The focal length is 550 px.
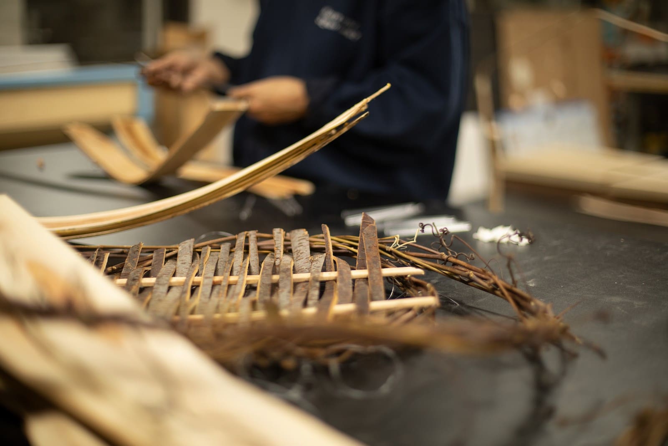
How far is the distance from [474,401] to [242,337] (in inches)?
7.5

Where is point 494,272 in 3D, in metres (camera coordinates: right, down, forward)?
(0.21, 0.06, 0.72)

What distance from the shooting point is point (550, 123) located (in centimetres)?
318

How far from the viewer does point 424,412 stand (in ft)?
1.39

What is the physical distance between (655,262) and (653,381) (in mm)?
361

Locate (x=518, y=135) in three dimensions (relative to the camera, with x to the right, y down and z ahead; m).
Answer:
(1.02, -0.48, 3.04)

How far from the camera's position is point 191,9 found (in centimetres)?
400

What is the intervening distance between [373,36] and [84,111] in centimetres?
175

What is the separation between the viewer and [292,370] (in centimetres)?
47

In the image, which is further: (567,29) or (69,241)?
(567,29)

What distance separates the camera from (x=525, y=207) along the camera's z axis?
252 cm

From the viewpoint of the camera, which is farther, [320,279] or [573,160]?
[573,160]

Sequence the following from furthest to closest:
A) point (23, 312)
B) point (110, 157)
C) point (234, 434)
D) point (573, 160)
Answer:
point (573, 160) → point (110, 157) → point (23, 312) → point (234, 434)

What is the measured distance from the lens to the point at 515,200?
2.55 meters

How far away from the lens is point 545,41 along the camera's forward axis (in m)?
3.08

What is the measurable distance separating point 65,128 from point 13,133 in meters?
1.06

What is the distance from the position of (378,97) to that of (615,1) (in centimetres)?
315

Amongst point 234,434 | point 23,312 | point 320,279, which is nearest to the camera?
point 234,434

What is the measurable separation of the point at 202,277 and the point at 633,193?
5.92 ft

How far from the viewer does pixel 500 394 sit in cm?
45

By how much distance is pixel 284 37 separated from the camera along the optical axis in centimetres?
137

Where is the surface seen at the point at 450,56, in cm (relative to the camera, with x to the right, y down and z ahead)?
(24, -35, 116)

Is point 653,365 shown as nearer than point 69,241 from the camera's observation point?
Yes
